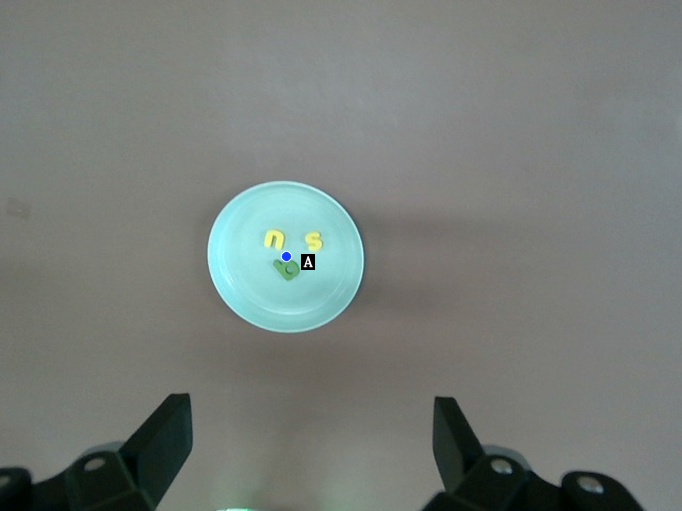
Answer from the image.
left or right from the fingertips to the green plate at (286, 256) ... left
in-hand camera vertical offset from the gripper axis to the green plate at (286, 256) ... 1.7 centimetres up
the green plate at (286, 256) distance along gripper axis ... 38.4 centimetres
